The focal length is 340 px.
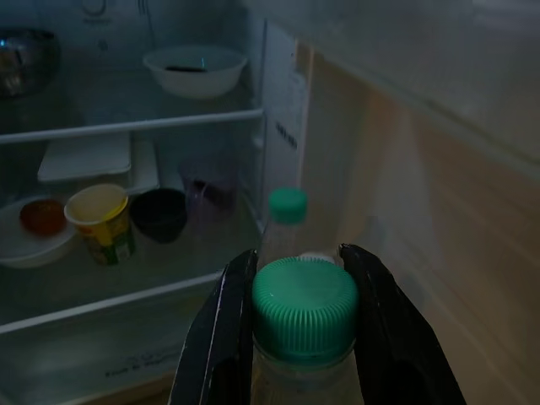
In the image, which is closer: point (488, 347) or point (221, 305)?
point (221, 305)

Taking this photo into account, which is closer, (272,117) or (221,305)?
(221,305)

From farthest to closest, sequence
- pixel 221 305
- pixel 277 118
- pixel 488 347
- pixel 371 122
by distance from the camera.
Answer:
pixel 277 118
pixel 371 122
pixel 488 347
pixel 221 305

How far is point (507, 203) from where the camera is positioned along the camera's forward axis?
0.586 ft

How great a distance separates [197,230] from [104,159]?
19.5 cm

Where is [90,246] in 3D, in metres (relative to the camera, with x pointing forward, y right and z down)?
(0.490, -0.259, 0.074)

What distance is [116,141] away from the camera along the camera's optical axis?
604 mm

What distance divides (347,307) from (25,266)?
1.826 ft

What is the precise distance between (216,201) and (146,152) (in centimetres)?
19.5

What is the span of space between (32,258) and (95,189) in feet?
0.42

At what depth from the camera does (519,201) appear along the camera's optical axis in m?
0.17

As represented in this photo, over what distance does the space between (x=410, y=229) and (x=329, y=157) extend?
3.76 inches

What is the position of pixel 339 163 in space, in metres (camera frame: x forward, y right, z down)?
(0.312, 0.064, -0.030)

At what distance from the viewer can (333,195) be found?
33.3 centimetres

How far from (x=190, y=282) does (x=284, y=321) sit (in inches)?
17.73

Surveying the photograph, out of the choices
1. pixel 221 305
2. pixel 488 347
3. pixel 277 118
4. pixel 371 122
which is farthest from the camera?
pixel 277 118

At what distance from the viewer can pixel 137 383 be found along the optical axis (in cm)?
57.0

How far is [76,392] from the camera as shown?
0.56 m

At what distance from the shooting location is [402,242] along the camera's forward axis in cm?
26.7

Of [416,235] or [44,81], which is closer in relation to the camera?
[416,235]

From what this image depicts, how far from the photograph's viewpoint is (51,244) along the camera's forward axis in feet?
1.74

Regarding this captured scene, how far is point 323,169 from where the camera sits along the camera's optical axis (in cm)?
31.5

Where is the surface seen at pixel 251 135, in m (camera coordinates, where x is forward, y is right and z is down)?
(0.538, -0.028, -0.096)
